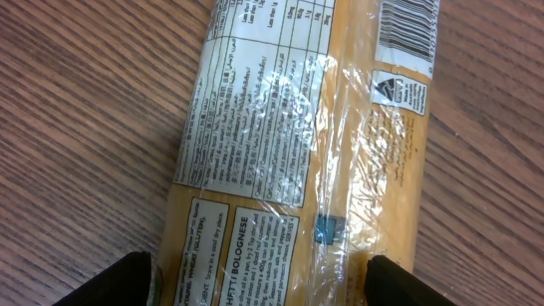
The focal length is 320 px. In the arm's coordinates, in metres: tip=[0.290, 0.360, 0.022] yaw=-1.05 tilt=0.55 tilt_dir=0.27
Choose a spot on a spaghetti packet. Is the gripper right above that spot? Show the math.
Spaghetti packet: at (283, 153)
Going straight down, the gripper lands at: (259, 270)
Error right in the picture ≈ 0.007 m
Error up in the picture ≈ 0.034 m
Picture right, in the arm's axes = (cos(yaw), sin(yaw)) = (cos(-1.05), sin(-1.05)) = (0.498, -0.867)
Picture up, in the arm's axes = (-sin(yaw), cos(yaw)) = (0.867, 0.498)
Move = error right × picture right + error up × picture up = 0.007 × (0.498, -0.867) + 0.034 × (0.867, 0.498) = (0.033, 0.011) m
Goal = tip + move = (0.290, 0.360) + (0.033, 0.011) = (0.323, 0.371) m
Distance to move = √(0.033² + 0.011²) = 0.035 m
Lined up (within 0.02 m)? 0.035 ≥ 0.02, so no
